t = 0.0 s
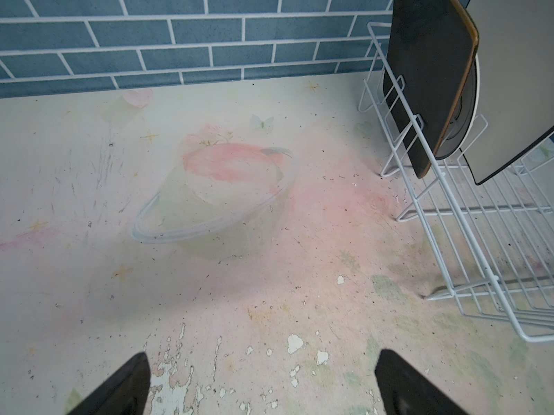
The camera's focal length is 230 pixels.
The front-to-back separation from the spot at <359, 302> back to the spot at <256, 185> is 6 cm.
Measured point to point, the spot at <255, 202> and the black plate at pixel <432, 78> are 26 cm apart.
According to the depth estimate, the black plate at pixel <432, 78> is 30 cm from the camera.
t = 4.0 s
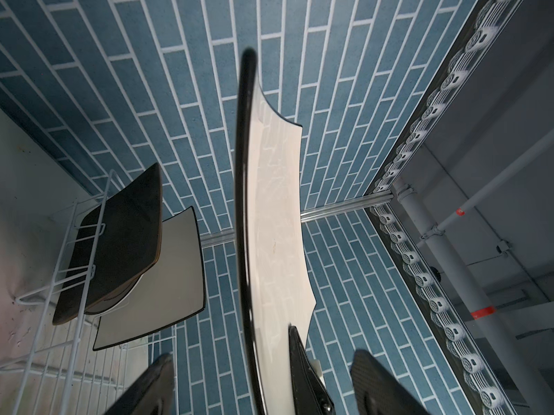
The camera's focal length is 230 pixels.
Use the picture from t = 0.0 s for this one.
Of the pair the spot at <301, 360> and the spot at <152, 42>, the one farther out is the spot at <152, 42>.
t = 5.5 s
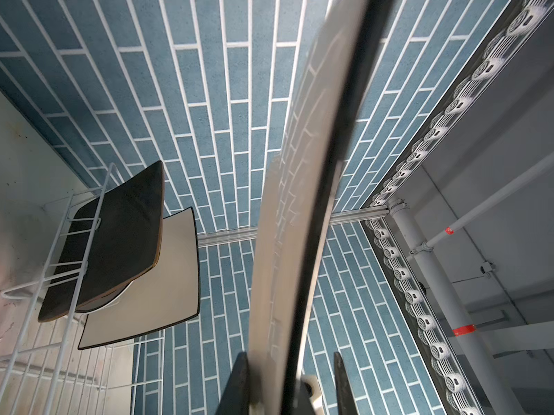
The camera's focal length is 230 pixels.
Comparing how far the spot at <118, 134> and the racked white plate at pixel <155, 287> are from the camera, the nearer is the racked white plate at pixel <155, 287>.
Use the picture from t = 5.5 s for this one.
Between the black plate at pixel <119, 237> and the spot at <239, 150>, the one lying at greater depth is the spot at <239, 150>.
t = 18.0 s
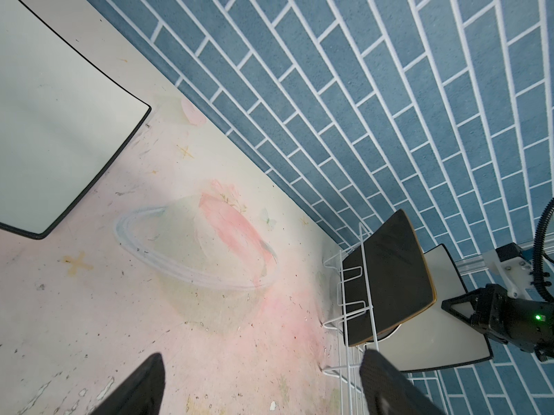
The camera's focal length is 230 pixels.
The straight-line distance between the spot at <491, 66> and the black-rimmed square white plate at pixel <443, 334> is 42 cm.
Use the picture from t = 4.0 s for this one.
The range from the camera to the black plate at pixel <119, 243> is 32 cm.
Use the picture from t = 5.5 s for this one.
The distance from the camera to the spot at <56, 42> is 33 cm.
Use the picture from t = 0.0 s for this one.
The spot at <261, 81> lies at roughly 49 cm from the camera.
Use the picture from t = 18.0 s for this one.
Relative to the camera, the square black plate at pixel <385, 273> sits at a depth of 43 cm.
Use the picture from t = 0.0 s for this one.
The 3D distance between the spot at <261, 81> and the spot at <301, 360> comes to 47 cm.
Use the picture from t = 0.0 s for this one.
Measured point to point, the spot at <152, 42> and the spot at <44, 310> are 42 cm apart.
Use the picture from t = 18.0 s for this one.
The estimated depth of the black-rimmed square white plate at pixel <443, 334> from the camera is 41 cm.
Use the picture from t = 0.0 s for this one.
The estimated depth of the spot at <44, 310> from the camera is 25 cm.
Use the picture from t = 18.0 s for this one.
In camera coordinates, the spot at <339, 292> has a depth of 58 cm.
